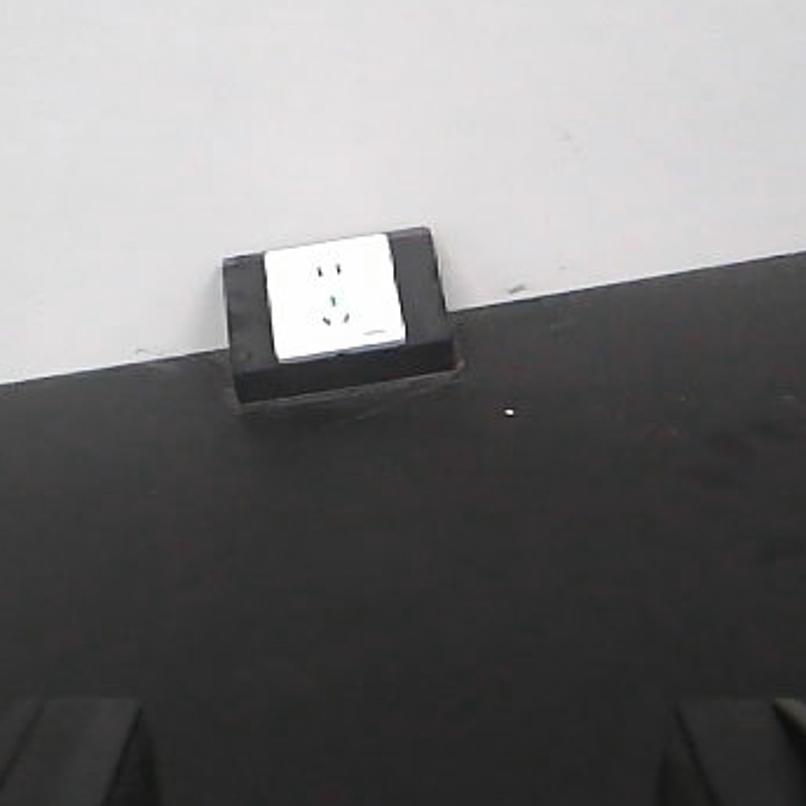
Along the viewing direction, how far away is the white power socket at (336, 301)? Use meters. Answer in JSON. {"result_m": 0.761}
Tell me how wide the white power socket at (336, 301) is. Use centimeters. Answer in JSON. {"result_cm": 8.4}
